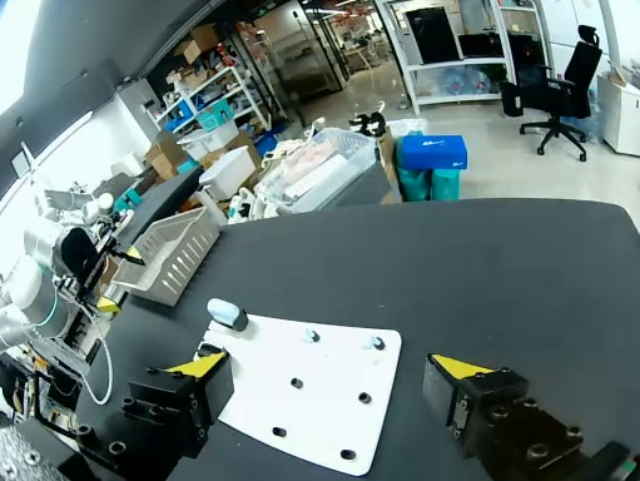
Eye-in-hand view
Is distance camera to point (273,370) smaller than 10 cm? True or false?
False.
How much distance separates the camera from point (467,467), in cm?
Roughly 13.6 cm.
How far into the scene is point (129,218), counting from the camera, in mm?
Looks like 1498 mm.
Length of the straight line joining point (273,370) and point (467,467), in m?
My estimate is 0.242 m.
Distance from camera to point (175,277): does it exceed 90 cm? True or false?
False.
